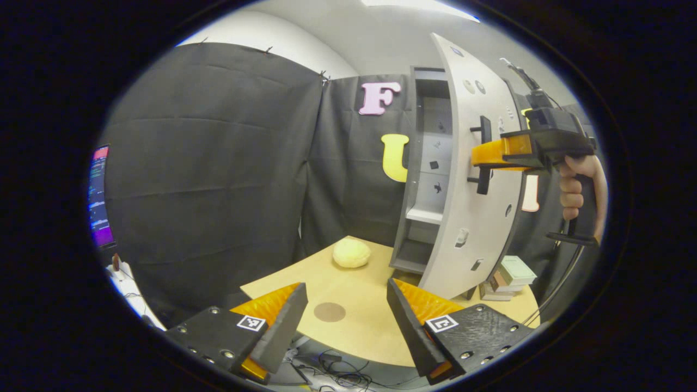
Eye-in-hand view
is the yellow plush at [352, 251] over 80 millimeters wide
Yep.
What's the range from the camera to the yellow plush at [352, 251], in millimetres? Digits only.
750
